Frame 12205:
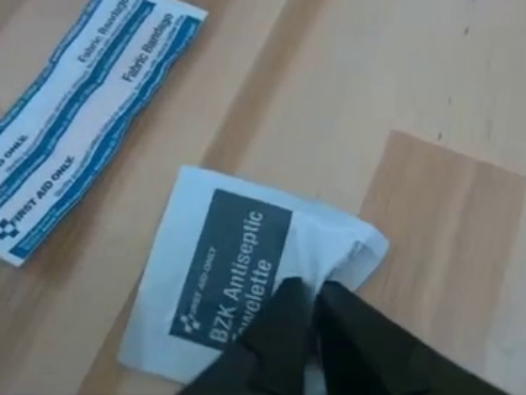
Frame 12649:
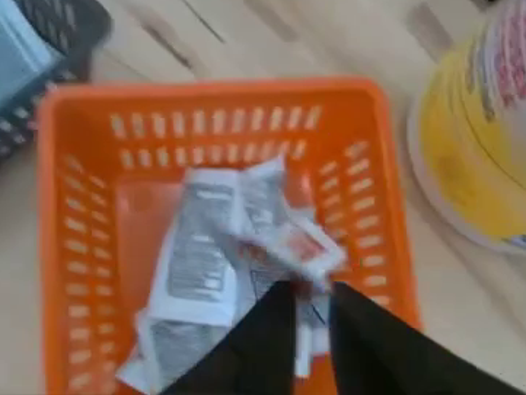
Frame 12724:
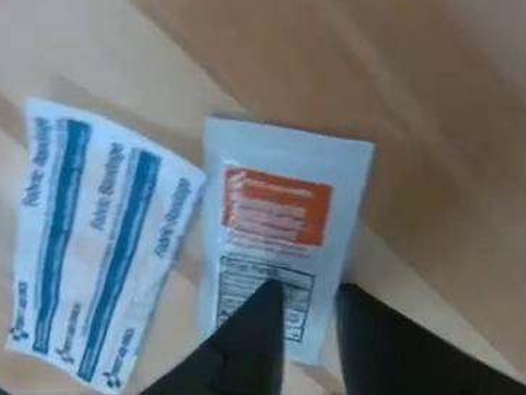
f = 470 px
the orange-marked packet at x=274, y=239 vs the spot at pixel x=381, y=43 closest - The spot at pixel x=381, y=43.
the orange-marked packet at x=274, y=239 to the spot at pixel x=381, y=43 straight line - 4.7 centimeters.
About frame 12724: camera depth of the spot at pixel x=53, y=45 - 9.9 centimeters.
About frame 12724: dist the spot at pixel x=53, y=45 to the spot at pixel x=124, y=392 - 9.6 centimeters.
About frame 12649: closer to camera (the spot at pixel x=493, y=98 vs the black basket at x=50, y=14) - The spot at pixel x=493, y=98.
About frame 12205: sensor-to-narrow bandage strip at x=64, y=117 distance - 12.0 centimeters.
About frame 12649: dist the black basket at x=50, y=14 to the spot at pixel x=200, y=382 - 17.0 centimeters.
